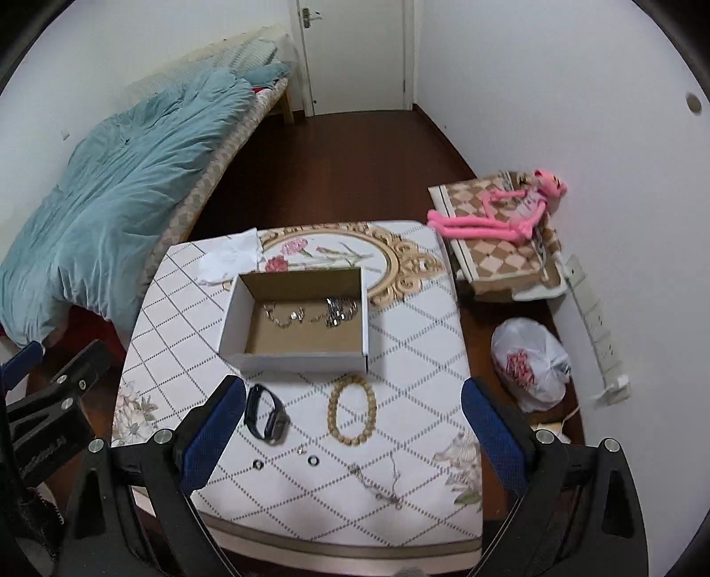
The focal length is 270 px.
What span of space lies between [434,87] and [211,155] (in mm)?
1607

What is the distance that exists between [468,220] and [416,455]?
730 millimetres

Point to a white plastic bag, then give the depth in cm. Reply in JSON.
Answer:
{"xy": [527, 360], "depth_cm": 59.5}

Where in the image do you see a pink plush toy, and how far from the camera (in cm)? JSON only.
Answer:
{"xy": [496, 213], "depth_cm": 82.2}

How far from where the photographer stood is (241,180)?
144.8 centimetres

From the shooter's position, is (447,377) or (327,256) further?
(327,256)

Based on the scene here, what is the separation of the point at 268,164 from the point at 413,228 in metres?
1.424

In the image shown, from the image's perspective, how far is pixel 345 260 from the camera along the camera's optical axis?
452mm

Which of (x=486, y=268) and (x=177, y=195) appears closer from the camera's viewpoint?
(x=177, y=195)

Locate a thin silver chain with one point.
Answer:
(282, 322)

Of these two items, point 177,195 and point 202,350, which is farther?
point 177,195

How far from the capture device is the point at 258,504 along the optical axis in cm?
25.7

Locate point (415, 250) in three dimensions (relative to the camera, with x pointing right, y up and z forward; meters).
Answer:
(0.106, 0.088, 0.456)

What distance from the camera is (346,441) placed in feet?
0.980

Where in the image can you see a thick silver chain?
(341, 310)

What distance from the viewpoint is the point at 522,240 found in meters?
0.746

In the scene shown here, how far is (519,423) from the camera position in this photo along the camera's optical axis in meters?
0.071

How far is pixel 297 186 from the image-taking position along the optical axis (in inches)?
53.32

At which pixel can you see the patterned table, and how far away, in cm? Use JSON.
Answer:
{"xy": [408, 347], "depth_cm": 36.4}

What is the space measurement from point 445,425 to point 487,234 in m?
0.663

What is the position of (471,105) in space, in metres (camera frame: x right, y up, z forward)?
(0.604, 1.001, 1.031)

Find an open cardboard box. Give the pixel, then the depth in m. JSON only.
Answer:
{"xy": [302, 360], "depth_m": 0.303}

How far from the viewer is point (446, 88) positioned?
123.5cm
